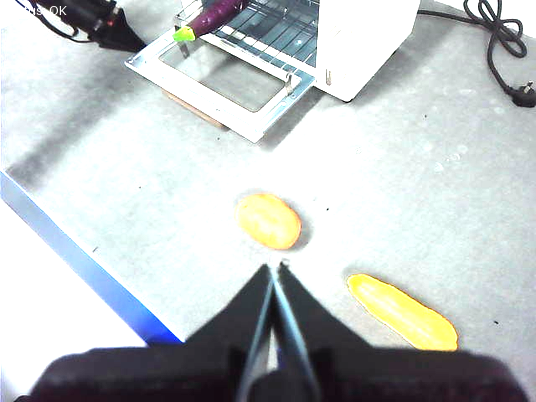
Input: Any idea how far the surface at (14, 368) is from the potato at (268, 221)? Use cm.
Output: 35.1 centimetres
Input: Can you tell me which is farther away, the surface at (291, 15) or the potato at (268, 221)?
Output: The surface at (291, 15)
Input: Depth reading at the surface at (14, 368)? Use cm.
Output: 44.9 centimetres
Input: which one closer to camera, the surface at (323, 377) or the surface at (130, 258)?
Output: The surface at (323, 377)
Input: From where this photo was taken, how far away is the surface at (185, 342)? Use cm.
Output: 8.1 centimetres
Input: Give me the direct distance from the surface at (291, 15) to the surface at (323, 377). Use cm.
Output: 73.5 centimetres
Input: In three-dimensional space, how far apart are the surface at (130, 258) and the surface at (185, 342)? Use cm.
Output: 47.2 centimetres
